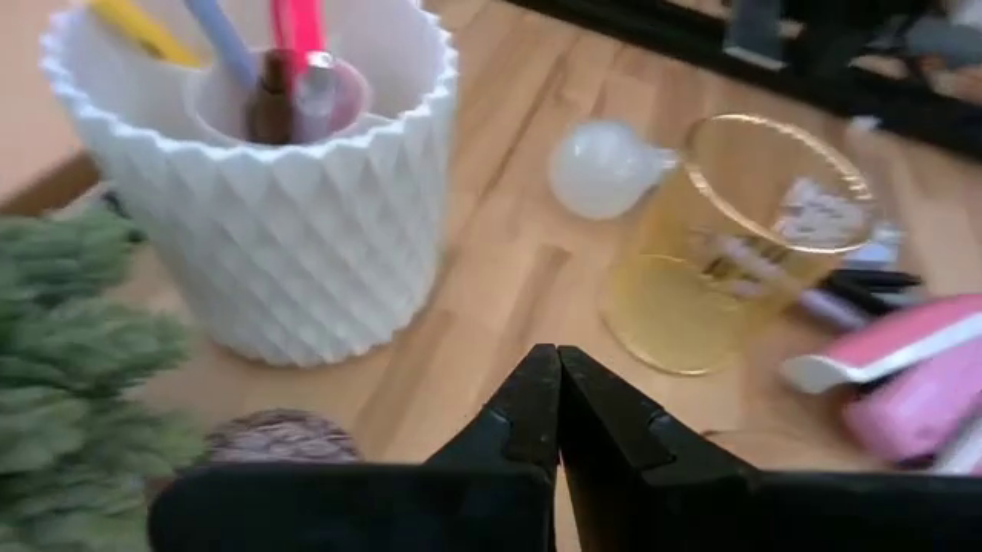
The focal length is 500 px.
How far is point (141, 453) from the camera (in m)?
0.13
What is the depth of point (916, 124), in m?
0.44
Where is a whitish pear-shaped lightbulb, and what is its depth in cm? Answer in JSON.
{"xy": [608, 166], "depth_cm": 29.4}
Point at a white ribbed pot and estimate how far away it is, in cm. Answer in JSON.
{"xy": [295, 229], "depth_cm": 15.2}
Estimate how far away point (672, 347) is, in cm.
24.6
